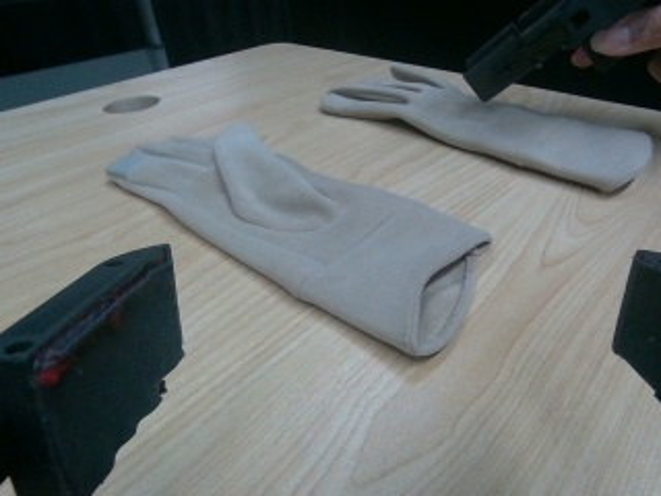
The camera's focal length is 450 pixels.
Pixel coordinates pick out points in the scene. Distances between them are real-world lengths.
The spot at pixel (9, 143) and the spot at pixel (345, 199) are 289 mm apart.
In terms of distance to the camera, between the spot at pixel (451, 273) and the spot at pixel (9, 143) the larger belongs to the spot at pixel (9, 143).
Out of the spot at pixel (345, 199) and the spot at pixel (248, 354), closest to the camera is the spot at pixel (248, 354).
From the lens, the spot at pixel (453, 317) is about 177 mm away.
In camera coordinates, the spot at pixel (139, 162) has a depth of 296 mm.
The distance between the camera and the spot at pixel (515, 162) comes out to 277 mm.
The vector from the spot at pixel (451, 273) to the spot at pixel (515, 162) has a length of 120 mm.
